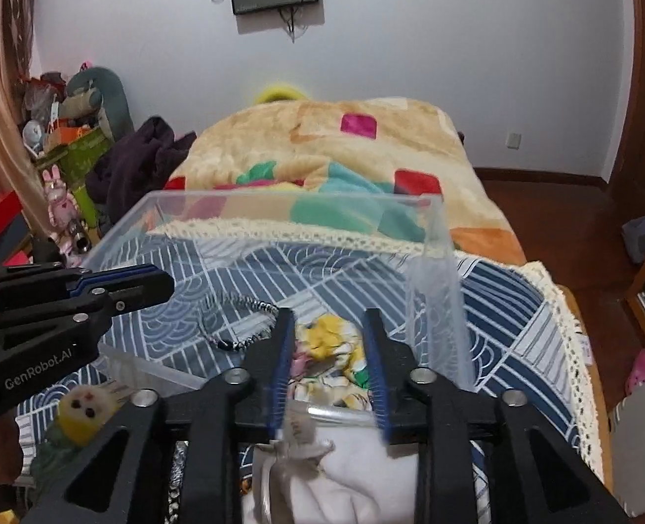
Prompt: Give the 3D distance separating the spot at pixel [439, 379] and the spot located at [330, 333]. Give it in centimetres. Leave out the unit.
Response: 11.4

Prompt: The spot at pixel [439, 379] is less than 10 centimeters from camera, true? Yes or no?
Response: Yes.

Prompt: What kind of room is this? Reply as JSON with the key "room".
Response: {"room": "bedroom"}

Prompt: What's the camera's distance to the spot located at [330, 333]? Give it in centimetres. Leave out the unit.
Response: 18.6

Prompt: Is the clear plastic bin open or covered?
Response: open

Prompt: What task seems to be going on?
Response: sorting small items with a clear bin

Prompt: Am I right that the spot at pixel [390, 90] is closer to the camera than the spot at pixel [171, 279], or not? Yes or no?
Response: No.

